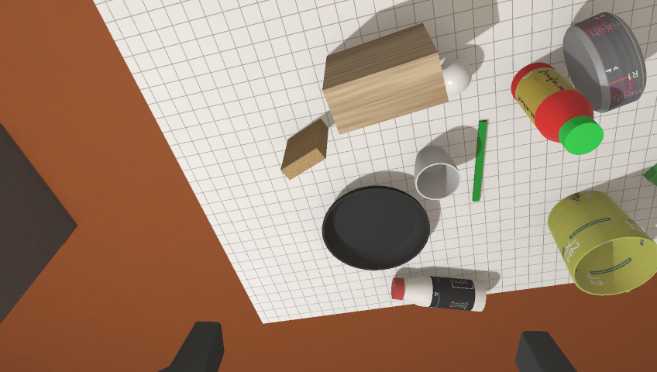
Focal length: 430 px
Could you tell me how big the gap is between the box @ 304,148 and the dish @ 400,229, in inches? approx. 3.0 inches
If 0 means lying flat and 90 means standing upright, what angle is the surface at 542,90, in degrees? approx. 90°
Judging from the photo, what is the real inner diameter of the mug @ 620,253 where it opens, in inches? approx. 3.4 inches
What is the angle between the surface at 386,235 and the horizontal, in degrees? approx. 0°
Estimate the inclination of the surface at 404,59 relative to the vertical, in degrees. approx. 1°
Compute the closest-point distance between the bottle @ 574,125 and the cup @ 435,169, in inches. approx. 3.4 inches
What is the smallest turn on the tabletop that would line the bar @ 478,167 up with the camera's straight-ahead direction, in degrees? approx. 10°
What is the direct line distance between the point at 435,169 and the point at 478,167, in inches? approx. 1.9 inches
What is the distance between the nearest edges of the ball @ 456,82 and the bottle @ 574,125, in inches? approx. 1.9 inches
